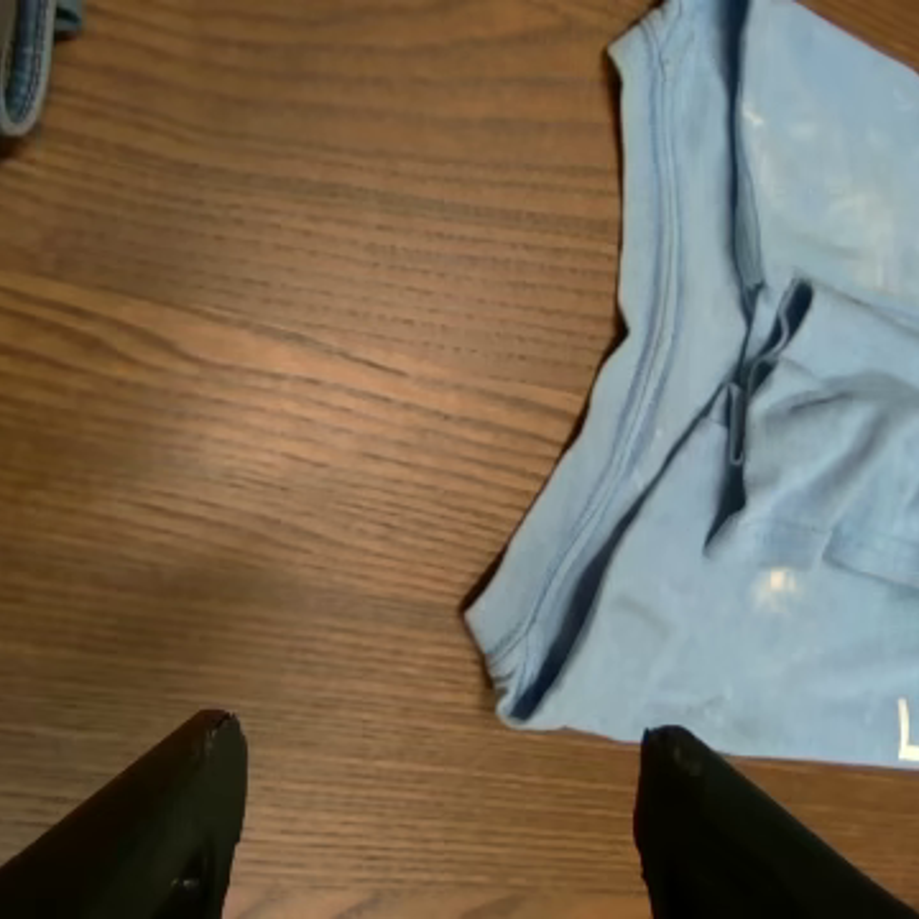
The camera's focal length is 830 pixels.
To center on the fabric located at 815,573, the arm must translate right.
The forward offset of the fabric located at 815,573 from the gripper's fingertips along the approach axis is 18cm.
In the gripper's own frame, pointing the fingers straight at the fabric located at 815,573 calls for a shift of 14cm right and 10cm down.
